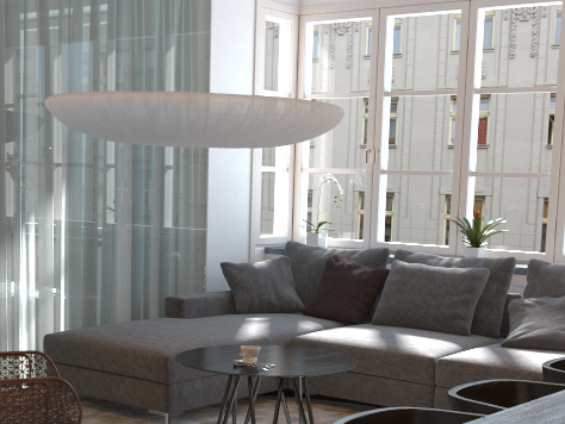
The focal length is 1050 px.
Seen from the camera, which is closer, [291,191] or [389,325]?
[389,325]

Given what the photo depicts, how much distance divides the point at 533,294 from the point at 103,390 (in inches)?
97.4

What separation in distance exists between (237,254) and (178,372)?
2198mm

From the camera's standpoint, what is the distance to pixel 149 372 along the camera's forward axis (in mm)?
5305

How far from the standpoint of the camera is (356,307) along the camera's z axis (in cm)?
647

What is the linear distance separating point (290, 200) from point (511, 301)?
7.72ft

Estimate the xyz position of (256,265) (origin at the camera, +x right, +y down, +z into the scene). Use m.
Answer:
(-0.17, 0.35, 6.93)

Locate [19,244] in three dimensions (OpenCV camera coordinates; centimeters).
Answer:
(-147, 19, 593)

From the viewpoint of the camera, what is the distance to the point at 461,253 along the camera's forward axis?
703 centimetres

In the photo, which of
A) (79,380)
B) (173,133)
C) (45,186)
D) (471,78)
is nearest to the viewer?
(173,133)

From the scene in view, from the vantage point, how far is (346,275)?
6.64 metres

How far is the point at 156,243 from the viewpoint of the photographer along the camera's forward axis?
679 cm

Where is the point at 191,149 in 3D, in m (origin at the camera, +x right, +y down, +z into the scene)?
(-0.60, -0.40, 7.01)

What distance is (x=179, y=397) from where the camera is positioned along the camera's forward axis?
532 centimetres

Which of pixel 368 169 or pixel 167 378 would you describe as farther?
pixel 368 169

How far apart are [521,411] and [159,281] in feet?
13.9

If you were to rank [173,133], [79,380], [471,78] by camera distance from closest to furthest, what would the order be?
[173,133], [79,380], [471,78]

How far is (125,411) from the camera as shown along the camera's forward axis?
5.70 metres

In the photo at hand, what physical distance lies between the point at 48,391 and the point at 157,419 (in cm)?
128

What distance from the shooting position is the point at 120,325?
5.99 m

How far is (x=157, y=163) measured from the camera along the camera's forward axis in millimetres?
6776

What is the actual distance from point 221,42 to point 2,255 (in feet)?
7.34

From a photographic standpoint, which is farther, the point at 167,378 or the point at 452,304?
the point at 452,304
